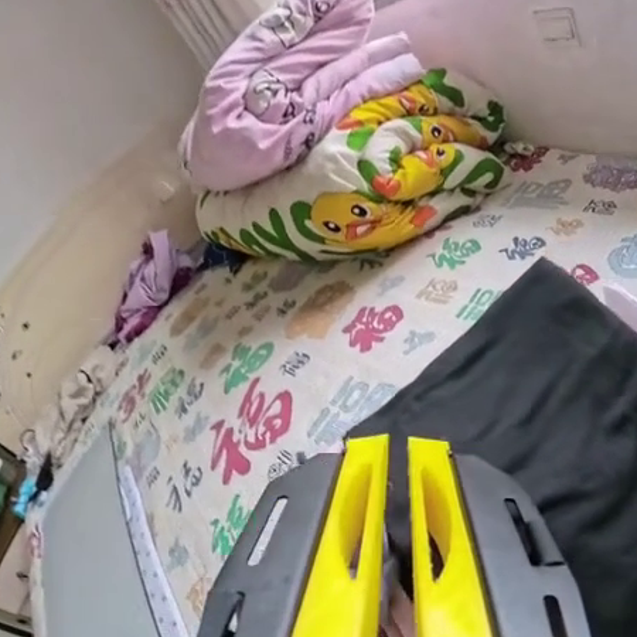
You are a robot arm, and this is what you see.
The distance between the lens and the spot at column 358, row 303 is 1.00m.
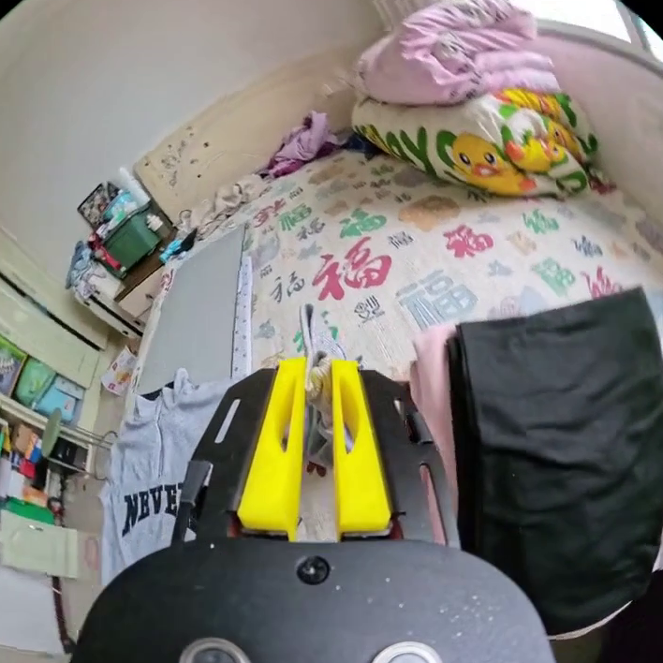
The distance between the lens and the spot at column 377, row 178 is 1.15m.
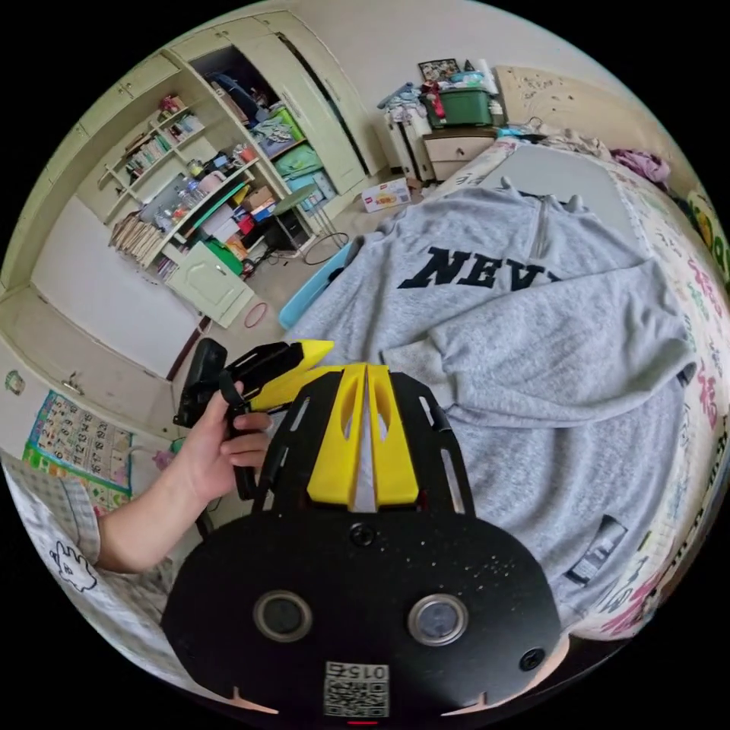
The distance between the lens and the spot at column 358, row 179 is 1.91m.
